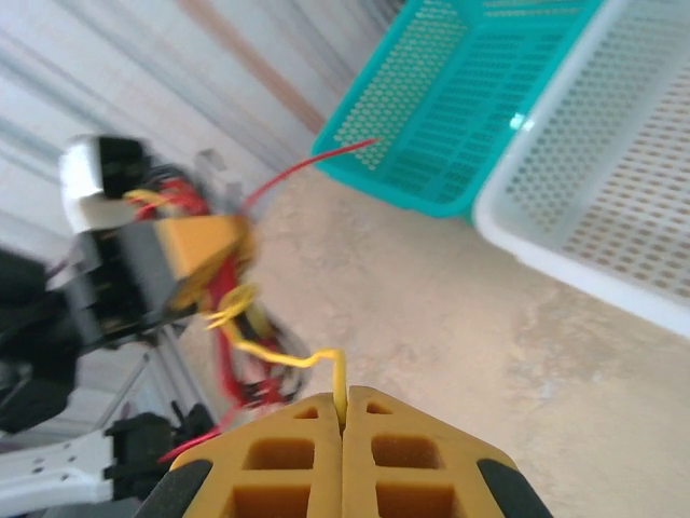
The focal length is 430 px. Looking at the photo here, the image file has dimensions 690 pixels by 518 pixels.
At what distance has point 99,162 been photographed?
26.5 centimetres

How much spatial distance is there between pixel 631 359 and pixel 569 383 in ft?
0.169

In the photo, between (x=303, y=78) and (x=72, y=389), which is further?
(x=303, y=78)

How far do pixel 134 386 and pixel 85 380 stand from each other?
0.082 m

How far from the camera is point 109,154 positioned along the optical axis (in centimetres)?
26.9

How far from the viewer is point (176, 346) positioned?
29.82 inches

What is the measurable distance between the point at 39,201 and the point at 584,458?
2.415 feet

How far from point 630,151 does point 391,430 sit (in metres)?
0.450

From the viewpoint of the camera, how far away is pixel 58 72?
568 millimetres

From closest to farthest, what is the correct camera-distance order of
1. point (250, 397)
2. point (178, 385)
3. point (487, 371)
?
point (250, 397)
point (487, 371)
point (178, 385)

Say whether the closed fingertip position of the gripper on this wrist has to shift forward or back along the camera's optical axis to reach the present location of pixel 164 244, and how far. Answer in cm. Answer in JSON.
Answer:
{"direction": "forward", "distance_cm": 14.6}

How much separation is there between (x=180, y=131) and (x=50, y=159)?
18.8cm

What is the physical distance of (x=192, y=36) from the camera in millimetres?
641

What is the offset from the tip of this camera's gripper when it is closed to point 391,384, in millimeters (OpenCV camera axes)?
(54, 108, 376)

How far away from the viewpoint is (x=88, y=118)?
1.995 ft

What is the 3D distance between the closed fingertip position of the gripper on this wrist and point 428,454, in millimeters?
26

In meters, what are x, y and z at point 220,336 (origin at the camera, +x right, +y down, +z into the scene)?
(-0.071, 0.046, 0.246)

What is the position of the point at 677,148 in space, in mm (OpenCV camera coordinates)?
(306, -98, 384)

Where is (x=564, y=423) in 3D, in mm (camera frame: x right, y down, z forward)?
(188, 142, 357)

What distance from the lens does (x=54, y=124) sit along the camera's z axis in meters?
0.588

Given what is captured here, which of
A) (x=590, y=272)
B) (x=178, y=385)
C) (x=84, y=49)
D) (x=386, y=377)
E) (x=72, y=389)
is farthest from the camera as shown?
(x=178, y=385)

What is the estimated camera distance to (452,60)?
2.003ft

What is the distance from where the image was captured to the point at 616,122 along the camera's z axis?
40.7cm

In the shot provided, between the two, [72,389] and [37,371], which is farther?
[72,389]

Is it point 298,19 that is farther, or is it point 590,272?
point 298,19

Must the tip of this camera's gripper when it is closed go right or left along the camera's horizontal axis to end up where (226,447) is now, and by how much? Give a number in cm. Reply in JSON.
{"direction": "left", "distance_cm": 1.9}

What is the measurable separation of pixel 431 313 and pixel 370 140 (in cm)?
25.8
